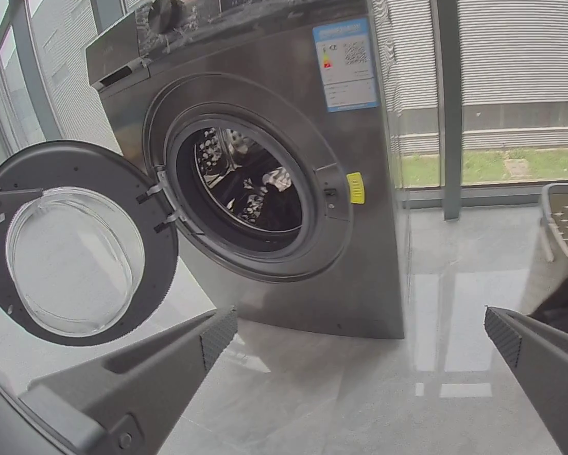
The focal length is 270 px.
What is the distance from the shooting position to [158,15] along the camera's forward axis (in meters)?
0.32

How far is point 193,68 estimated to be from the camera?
368 millimetres

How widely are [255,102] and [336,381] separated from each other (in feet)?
2.13

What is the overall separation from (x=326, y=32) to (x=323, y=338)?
729mm

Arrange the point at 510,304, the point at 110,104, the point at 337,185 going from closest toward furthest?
the point at 337,185 < the point at 110,104 < the point at 510,304

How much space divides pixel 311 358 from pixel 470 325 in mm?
434

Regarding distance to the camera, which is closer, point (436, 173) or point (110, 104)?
point (110, 104)

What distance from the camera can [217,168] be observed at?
2.346ft

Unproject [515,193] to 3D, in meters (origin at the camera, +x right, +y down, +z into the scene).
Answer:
(0.906, -0.100, 0.799)

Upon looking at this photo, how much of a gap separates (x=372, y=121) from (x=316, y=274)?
0.35 meters

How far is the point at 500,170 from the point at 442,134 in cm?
34.7

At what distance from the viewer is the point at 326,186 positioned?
1.371ft

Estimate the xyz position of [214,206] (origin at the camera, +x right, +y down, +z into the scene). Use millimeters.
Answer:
(-170, -48, 664)

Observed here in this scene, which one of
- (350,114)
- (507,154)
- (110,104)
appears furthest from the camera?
(507,154)

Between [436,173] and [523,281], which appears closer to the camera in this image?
[523,281]

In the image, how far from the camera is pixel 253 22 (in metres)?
0.28

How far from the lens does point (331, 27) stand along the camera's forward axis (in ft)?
0.83

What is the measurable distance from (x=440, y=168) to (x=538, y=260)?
1.937ft

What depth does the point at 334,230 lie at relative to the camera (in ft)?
1.54

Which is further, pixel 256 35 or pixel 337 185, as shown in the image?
pixel 337 185

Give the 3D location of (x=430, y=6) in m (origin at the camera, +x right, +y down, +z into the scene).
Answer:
(0.423, -0.676, 0.557)

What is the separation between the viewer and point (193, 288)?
1066 millimetres

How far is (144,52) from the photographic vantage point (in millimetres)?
377
